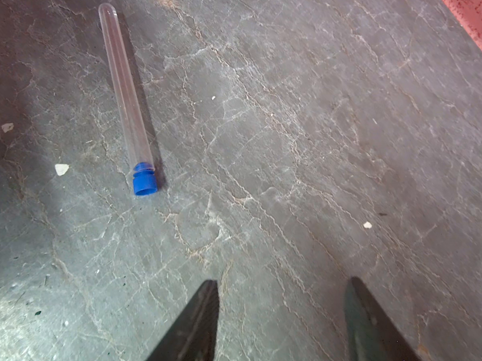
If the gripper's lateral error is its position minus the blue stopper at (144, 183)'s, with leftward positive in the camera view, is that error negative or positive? negative
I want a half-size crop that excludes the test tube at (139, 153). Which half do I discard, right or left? left
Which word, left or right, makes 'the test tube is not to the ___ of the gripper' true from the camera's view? right
